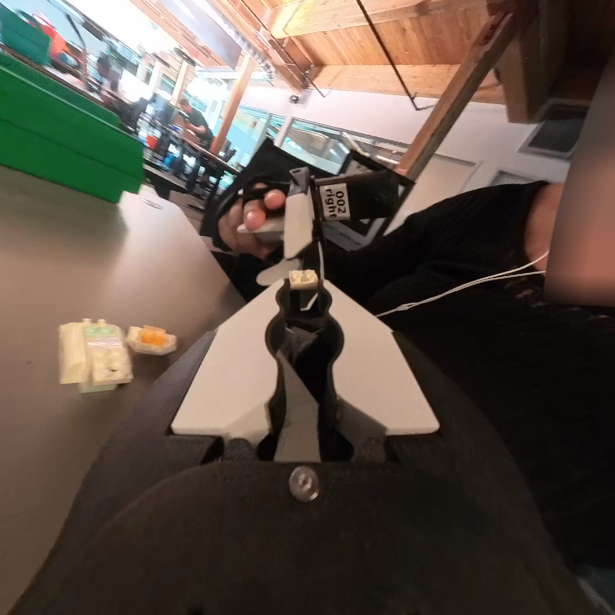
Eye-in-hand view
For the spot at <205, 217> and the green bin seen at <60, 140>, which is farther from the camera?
spot at <205, 217>
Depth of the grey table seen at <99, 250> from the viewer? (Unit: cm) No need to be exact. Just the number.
27
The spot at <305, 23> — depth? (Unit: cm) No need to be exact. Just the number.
394
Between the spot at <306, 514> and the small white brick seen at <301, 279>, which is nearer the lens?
spot at <306, 514>
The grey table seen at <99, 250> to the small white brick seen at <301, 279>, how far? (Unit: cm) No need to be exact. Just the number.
26
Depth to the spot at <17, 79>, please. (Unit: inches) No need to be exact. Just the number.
11
